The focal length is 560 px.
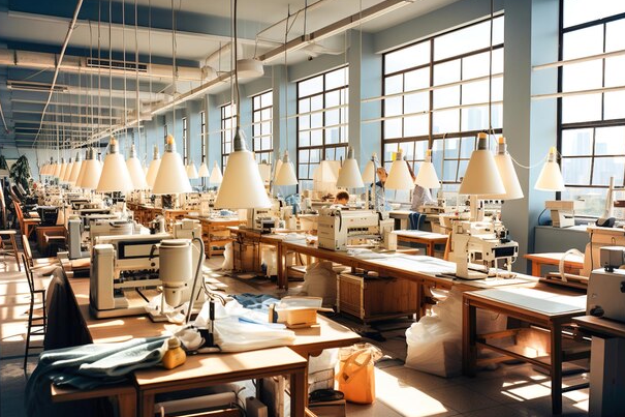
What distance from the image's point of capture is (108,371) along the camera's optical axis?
2221 millimetres

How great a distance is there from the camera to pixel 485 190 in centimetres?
378

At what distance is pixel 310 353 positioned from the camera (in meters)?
2.74

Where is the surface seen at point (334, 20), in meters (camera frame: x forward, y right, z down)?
(10.13, 0.39, -3.38)

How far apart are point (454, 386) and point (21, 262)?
863cm

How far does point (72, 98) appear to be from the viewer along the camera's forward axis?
53.4 feet

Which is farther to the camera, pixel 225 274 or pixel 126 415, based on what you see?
pixel 225 274

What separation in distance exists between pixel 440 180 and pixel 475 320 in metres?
6.10

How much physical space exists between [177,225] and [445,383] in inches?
92.2

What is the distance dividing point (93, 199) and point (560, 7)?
29.0ft

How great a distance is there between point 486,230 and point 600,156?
151 inches

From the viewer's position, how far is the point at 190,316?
312cm

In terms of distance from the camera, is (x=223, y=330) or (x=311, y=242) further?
(x=311, y=242)

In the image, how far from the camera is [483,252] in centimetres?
450

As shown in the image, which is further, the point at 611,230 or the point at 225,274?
the point at 225,274

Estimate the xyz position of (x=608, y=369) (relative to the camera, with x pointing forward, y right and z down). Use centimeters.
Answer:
(348, 184, 100)

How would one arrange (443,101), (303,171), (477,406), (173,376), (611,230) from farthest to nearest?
(303,171) → (443,101) → (611,230) → (477,406) → (173,376)

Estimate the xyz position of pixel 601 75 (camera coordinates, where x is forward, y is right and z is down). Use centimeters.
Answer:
(769, 396, -182)

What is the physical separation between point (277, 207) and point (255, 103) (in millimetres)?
8377

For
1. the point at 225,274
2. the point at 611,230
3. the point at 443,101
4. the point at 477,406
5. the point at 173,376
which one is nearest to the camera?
the point at 173,376

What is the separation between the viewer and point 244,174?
2427mm

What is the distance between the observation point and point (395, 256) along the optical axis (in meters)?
6.05

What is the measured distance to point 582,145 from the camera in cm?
809
